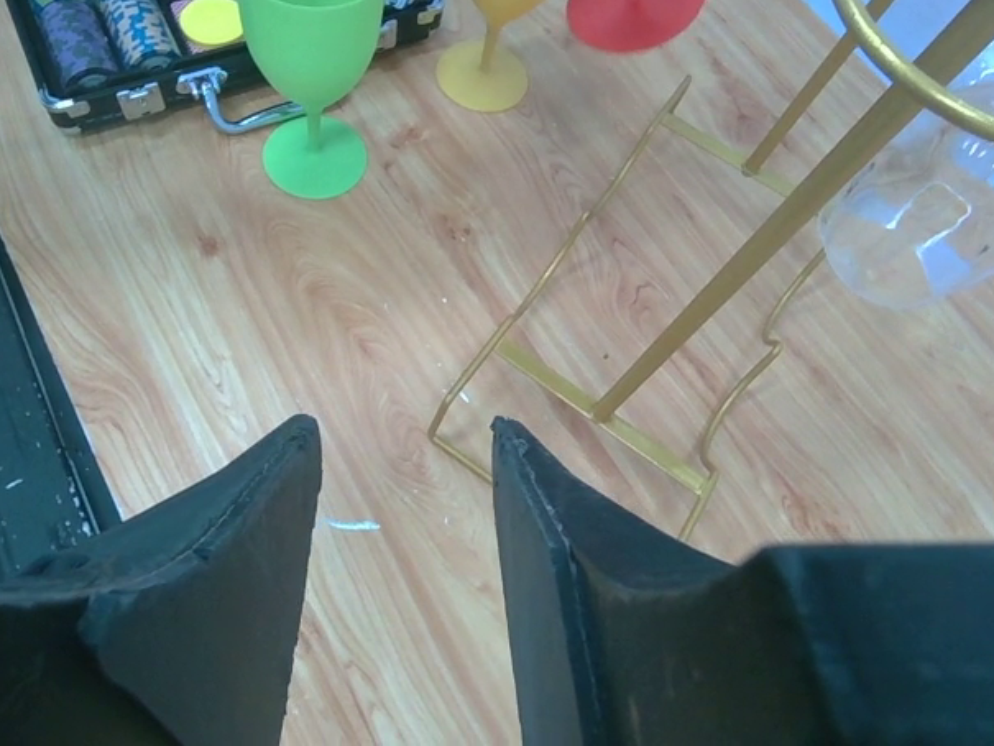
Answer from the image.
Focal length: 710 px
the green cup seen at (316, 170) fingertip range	0.393 m.
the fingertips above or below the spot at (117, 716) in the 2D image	Above.
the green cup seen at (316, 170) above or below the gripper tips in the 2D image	Above.
